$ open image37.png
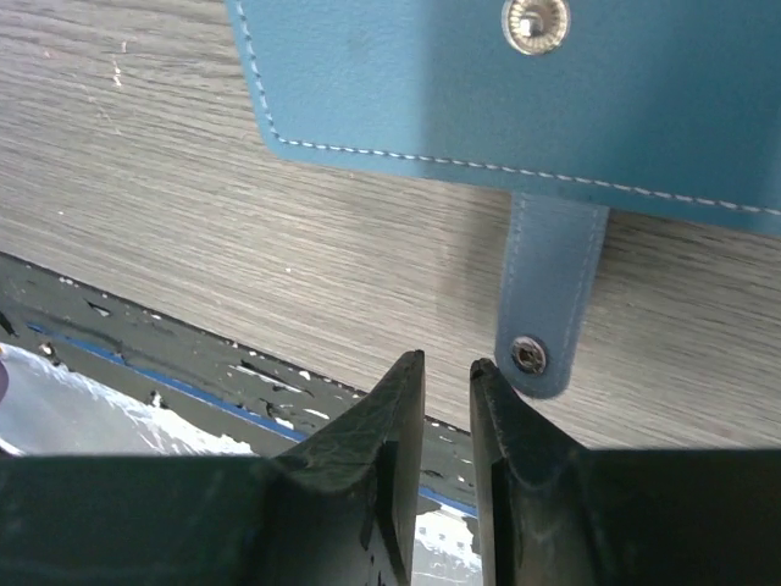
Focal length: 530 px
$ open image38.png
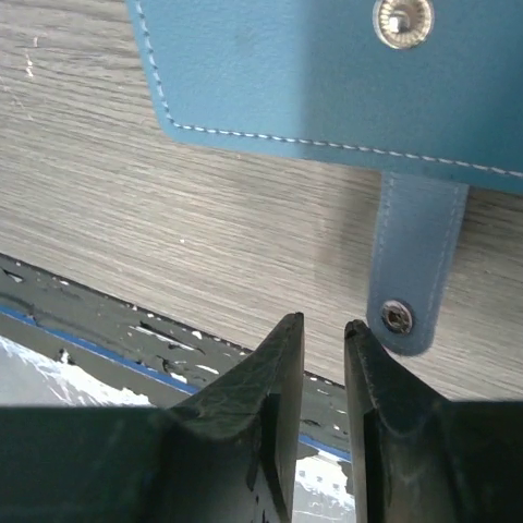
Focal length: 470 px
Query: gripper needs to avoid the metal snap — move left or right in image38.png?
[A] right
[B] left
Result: B
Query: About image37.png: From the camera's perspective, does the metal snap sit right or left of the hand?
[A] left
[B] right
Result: B
